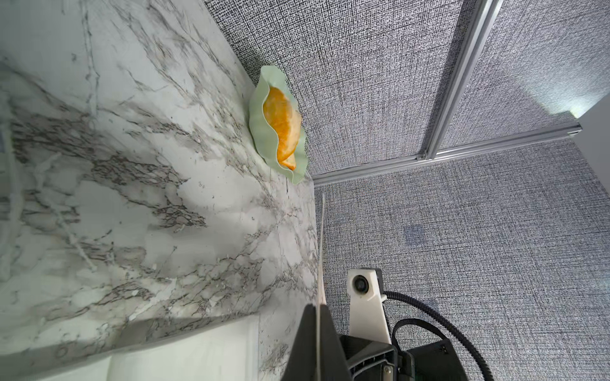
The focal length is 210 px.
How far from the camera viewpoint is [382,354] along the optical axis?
0.636 feet

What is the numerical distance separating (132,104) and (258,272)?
268mm

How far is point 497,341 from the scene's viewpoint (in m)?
0.597

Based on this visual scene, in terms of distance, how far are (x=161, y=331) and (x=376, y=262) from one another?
0.674 m

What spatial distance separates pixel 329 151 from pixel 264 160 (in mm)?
370

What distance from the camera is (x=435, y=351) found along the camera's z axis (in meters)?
0.244

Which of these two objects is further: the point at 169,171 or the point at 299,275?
the point at 299,275

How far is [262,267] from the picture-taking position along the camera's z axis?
14.61 inches

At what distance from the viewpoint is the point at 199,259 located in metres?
0.240

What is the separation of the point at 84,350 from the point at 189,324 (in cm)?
8.5

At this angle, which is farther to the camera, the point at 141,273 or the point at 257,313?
the point at 257,313

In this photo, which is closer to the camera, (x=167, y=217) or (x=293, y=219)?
(x=167, y=217)

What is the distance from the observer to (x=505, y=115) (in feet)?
2.141

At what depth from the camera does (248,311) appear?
315 mm

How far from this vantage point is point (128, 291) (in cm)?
16.7

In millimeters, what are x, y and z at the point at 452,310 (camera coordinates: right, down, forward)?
(429, 331, 650)

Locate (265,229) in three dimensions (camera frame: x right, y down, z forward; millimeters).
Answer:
(-88, 62, 402)

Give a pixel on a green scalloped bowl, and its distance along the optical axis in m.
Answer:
(261, 132), 0.370 m
